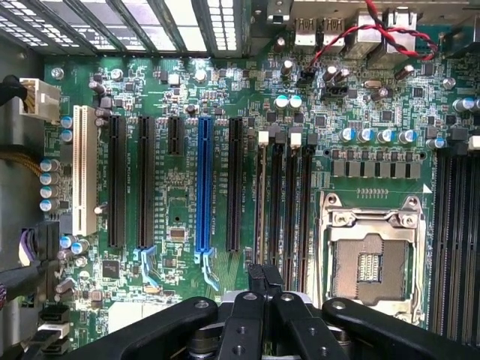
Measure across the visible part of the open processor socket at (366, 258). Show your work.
Real size: about 6.8 cm
Endpoints: (327, 257), (423, 260)
Size in the image = sqrt((423 - 327)^2 + (260 - 257)^2) = 96 px
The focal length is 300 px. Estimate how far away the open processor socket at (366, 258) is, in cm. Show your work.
Distance from the camera = focal length * real size / size in the image = 300 * 6.8 / 96 = 21.2 cm
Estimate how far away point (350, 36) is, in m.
0.183
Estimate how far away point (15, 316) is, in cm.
20.0
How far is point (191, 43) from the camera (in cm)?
18.6
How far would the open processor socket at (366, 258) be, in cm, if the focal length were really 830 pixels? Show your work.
Distance from the camera = focal length * real size / size in the image = 830 * 6.8 / 96 = 58.8 cm
